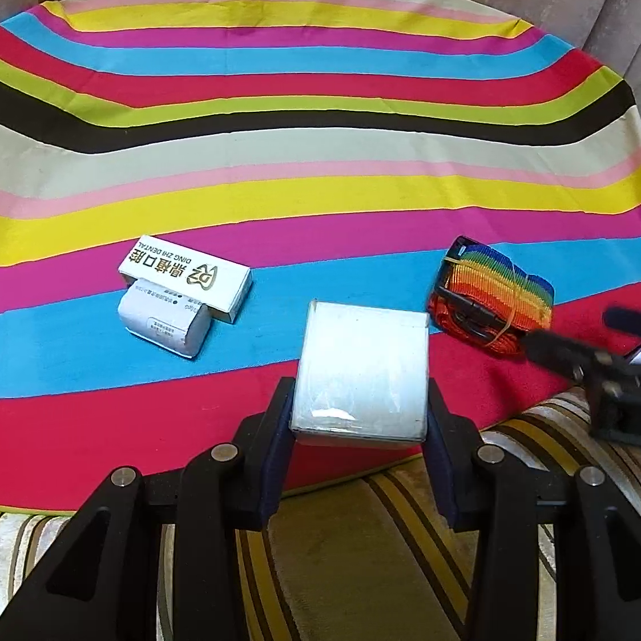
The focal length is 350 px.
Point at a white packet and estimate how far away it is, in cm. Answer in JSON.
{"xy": [365, 373], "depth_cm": 10.3}
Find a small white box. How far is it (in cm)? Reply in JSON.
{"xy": [165, 319], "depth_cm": 15.4}
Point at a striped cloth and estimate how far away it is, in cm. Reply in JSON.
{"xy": [305, 173], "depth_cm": 27.6}
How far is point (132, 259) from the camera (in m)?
0.18
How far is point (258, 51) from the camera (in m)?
0.39
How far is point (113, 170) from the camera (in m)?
0.24
